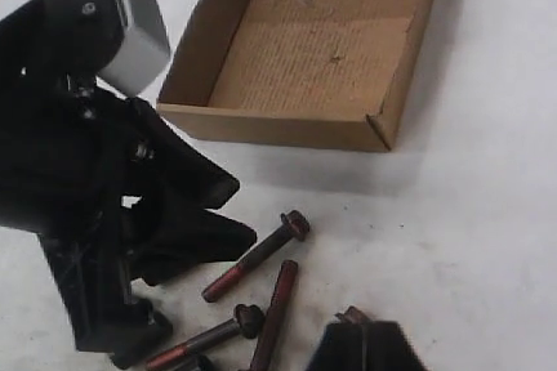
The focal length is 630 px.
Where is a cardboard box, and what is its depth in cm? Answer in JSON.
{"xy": [298, 50], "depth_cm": 44.2}
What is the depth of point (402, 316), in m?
0.334
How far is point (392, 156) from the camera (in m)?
0.380
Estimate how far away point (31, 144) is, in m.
0.223
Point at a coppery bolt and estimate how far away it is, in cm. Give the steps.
Pixel: (294, 227)
Endpoints: (218, 299), (303, 217)
Span in pixels = √((303 - 218)² + (299 - 217)²) = 118 px
Real span ≈ 7.1 cm
Distance from the camera = focal length × real span / span in pixels = 630 × 7.1 / 118 = 37.9 cm
